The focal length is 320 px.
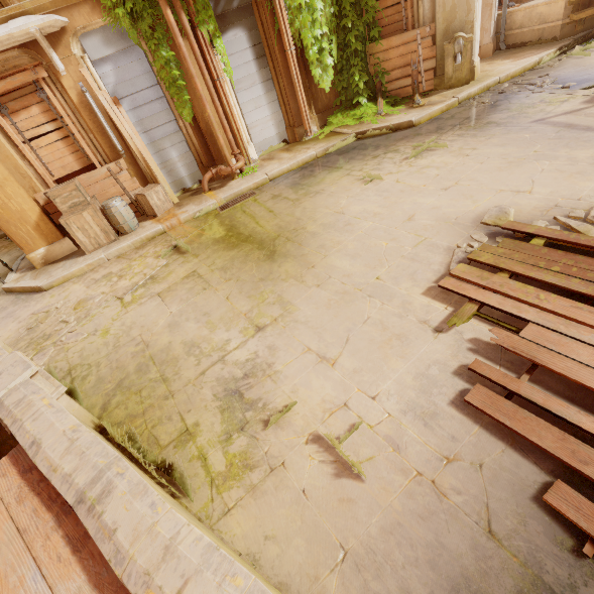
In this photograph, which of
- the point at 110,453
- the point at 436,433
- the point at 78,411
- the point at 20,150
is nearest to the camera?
the point at 110,453

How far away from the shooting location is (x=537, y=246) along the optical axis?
12.7 ft

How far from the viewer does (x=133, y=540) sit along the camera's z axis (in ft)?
5.38

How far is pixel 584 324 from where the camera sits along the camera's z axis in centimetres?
301

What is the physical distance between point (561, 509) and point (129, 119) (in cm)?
1017

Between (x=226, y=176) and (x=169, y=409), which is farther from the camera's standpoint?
(x=226, y=176)

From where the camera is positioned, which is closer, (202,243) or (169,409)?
(169,409)

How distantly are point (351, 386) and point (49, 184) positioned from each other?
874 cm

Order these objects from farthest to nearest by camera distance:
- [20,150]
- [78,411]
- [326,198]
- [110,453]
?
[20,150] → [326,198] → [78,411] → [110,453]

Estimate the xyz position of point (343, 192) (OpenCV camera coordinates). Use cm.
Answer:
(97, -219, 677)

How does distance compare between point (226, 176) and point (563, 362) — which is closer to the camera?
point (563, 362)

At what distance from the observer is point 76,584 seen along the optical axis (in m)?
1.78

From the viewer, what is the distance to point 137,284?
627cm

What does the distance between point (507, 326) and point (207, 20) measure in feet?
30.7

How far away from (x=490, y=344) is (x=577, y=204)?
2.79m

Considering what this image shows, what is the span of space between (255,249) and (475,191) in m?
3.86

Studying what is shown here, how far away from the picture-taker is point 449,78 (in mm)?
9302

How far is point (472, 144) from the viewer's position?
670 centimetres

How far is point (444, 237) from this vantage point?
4.69 meters

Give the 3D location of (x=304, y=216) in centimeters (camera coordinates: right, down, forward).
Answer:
(14, -161, 646)

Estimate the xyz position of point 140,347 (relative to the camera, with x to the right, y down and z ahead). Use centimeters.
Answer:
(-234, 76, 478)

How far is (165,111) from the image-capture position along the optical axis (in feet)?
27.3

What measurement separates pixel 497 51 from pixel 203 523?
50.1ft
